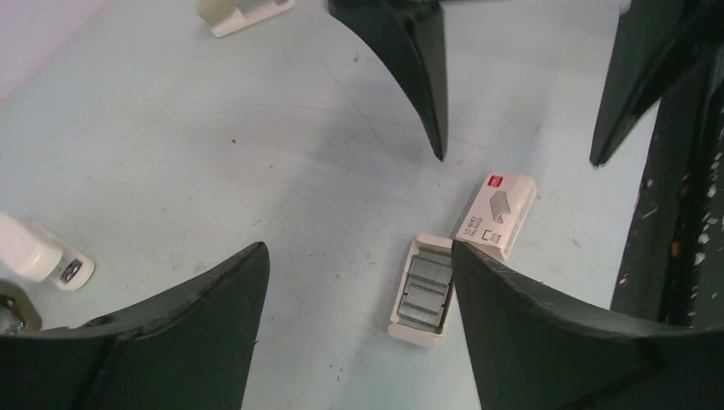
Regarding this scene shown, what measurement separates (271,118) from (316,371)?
22.8 centimetres

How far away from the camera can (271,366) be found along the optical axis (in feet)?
0.777

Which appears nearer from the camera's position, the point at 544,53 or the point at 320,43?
the point at 544,53

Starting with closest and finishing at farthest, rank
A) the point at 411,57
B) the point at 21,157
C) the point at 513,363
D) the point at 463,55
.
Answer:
the point at 513,363, the point at 411,57, the point at 463,55, the point at 21,157

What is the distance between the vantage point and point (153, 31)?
1.574 ft

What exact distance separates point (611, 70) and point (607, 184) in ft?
0.328

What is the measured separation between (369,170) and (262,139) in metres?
0.112

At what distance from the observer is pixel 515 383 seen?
92mm

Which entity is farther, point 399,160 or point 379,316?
point 399,160

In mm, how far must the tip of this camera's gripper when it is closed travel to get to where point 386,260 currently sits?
107

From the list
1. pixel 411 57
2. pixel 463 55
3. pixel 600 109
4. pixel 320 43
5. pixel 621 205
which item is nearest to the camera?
pixel 411 57

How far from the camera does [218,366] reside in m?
0.101

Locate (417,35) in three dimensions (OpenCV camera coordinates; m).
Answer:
(0.020, -0.065, 0.138)

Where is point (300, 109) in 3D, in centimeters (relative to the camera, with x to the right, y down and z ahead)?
(-5.9, -9.0, 34.2)

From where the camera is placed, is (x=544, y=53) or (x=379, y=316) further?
(x=544, y=53)

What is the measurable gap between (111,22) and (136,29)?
6.3 centimetres

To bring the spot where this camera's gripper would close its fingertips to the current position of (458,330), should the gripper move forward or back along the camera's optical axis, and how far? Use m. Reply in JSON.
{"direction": "forward", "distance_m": 0.072}

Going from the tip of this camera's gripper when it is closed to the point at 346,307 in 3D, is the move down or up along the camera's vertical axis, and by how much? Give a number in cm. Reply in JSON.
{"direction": "down", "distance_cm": 5.0}

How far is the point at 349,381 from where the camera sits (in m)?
0.221

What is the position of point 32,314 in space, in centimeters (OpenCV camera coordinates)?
(-27.0, 8.8, 29.6)

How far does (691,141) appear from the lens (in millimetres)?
259

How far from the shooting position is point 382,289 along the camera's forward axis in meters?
0.244

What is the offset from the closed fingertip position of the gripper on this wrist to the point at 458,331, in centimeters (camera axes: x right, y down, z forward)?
(5.9, 5.8, 7.1)

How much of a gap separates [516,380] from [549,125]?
23.1 centimetres

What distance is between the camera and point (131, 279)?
0.972 ft

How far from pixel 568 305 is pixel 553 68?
0.275 metres

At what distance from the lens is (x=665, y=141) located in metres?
0.263
